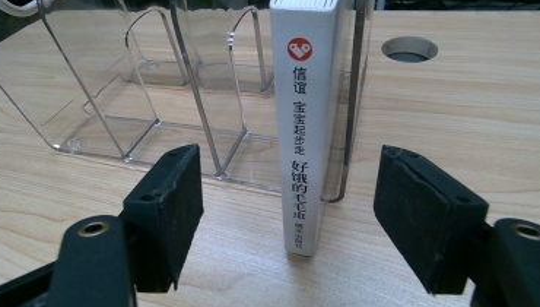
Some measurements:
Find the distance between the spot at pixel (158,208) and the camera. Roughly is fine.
7 centimetres
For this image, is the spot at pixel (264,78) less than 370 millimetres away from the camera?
Yes
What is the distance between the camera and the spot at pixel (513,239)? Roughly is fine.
6 centimetres
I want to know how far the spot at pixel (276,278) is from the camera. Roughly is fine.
17 centimetres
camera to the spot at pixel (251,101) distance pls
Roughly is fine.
28 centimetres
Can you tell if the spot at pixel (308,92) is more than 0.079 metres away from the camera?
Yes
